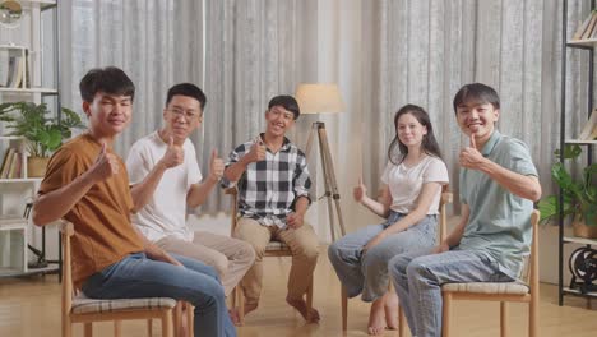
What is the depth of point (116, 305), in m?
2.531
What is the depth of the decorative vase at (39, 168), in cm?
512.5
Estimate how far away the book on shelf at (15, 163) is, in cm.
510.2
